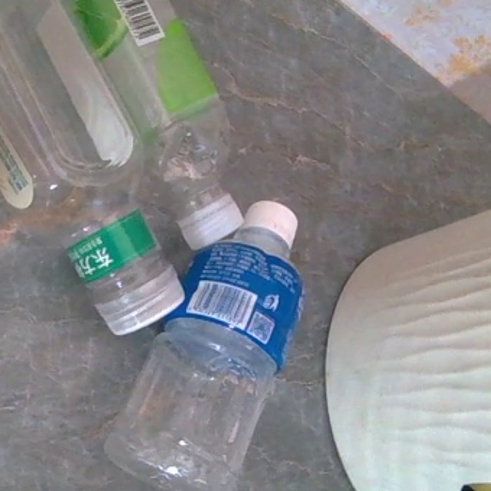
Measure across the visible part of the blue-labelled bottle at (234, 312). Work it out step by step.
Physical size ≈ 16.0 cm
Opposite edges: (163, 487), (279, 204)
Size in the image = √((279 - 163)² + (487 - 204)²) = 306 px
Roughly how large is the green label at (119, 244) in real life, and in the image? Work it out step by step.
Physical size ≈ 3.8 cm
Opposite edges: (76, 267), (150, 228)
Size in the image = √((150 - 76)² + (267 - 228)²) = 84 px
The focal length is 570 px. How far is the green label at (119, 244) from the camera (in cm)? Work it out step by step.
Distance = focal length × physical size / size in the image = 570 × 3.8 / 84 = 25.8 cm
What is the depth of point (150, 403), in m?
0.265
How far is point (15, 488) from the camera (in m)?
0.256
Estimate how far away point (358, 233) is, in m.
0.416
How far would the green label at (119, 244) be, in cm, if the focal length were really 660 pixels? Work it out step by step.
Distance = focal length × physical size / size in the image = 660 × 3.8 / 84 = 29.9 cm
